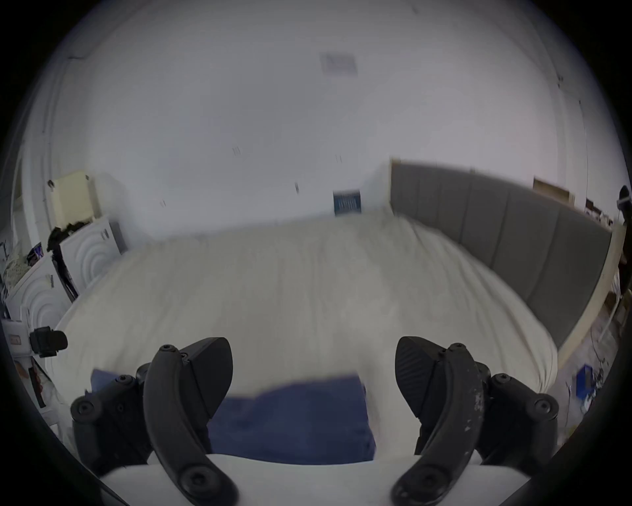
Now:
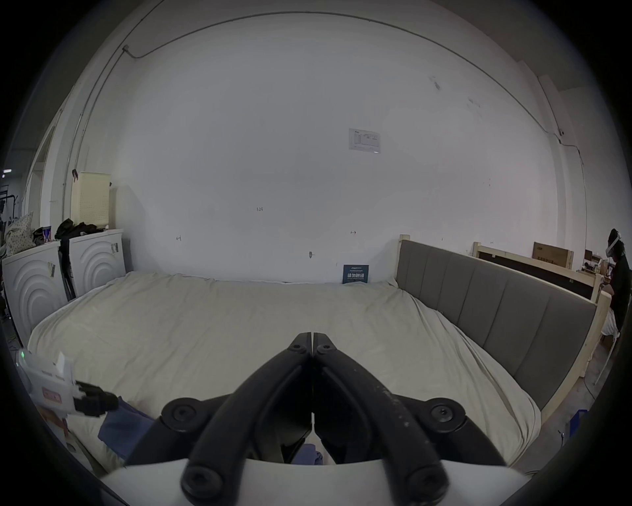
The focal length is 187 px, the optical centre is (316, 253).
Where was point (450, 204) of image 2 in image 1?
[442, 127]
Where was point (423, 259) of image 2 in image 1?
[416, 178]
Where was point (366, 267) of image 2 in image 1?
[358, 193]
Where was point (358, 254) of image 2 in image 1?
[347, 180]
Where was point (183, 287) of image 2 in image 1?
[173, 249]
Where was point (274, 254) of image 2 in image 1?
[258, 194]
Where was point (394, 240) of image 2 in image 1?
[384, 163]
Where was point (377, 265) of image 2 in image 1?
[369, 190]
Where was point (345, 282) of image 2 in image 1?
[337, 213]
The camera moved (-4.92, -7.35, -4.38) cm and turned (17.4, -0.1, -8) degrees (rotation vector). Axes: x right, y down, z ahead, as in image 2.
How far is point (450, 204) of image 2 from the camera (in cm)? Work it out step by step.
Same point in image 1: (442, 127)
Lens distortion: too large to triangulate
Depth: about 118.6 cm
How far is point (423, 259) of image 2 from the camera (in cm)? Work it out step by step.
Same point in image 1: (416, 178)
Lens distortion: too large to triangulate
Depth: about 85.9 cm
